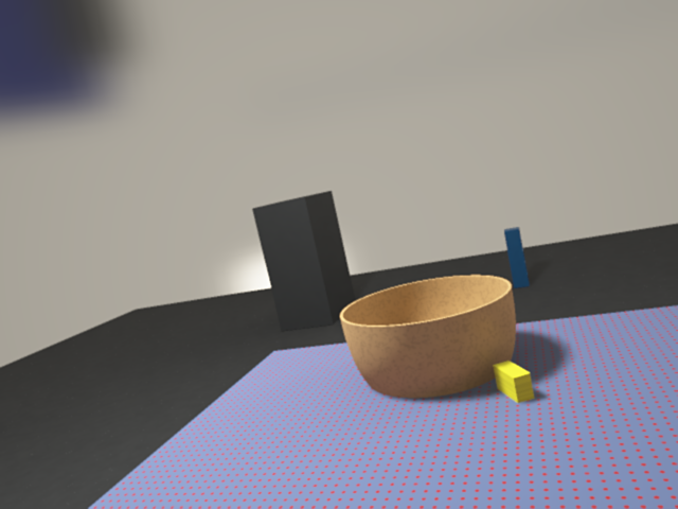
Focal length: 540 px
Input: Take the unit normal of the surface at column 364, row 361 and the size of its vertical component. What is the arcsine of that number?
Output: 9 deg
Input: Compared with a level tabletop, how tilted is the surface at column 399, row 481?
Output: 0 deg
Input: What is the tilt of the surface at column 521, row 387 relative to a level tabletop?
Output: 90 deg
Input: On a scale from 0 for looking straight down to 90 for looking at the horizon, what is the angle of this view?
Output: 83 deg
